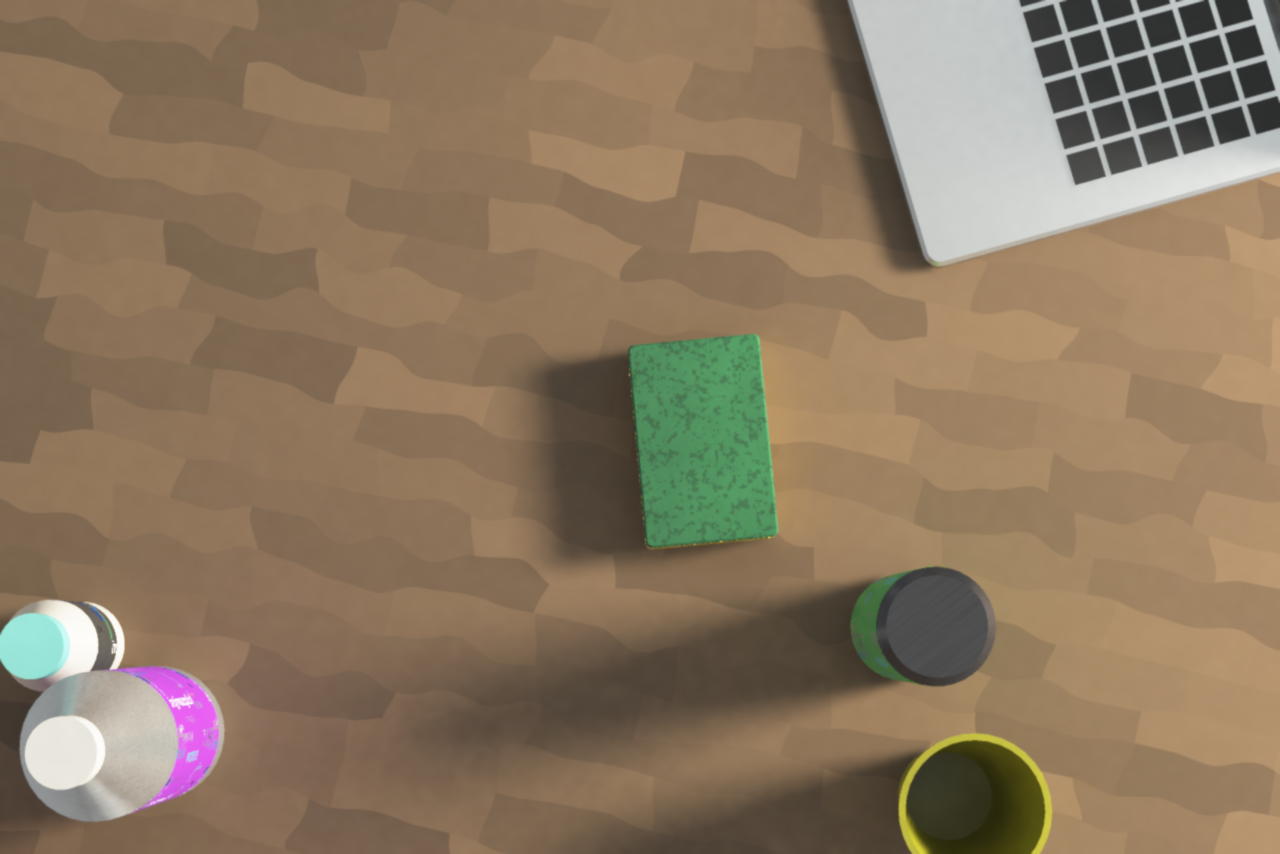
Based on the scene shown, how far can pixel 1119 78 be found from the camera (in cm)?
116.2

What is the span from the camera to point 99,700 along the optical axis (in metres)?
0.991

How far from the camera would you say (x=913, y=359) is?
1.161 m

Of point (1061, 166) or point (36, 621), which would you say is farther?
point (1061, 166)

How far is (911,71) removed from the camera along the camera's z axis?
1.162 m

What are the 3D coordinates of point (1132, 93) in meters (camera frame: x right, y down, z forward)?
(0.248, -0.168, 1.161)

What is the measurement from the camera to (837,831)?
3.741 ft

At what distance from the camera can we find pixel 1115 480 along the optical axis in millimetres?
1156

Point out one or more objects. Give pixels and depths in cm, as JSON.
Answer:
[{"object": "bottle", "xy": [120, 740], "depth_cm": 98.3}, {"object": "sponge", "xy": [702, 441], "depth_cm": 113.0}]

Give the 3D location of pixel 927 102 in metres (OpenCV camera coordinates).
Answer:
(0.145, -0.164, 1.160)

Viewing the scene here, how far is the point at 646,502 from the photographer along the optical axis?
112.7 cm

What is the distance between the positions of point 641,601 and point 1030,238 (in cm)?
26.7

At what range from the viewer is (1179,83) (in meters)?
1.161

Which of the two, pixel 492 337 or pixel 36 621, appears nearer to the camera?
pixel 36 621

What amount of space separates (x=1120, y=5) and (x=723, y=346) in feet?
0.879

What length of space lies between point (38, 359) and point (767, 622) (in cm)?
39.0

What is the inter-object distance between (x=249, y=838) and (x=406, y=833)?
78 mm
